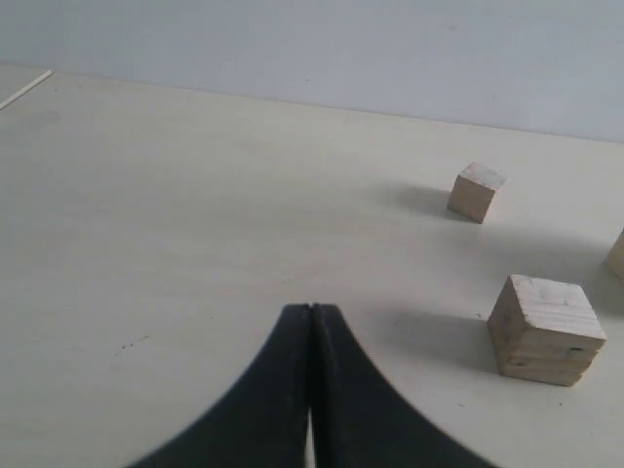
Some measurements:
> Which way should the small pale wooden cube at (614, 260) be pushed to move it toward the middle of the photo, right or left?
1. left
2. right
1.
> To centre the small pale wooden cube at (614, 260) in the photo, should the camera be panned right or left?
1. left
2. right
2.
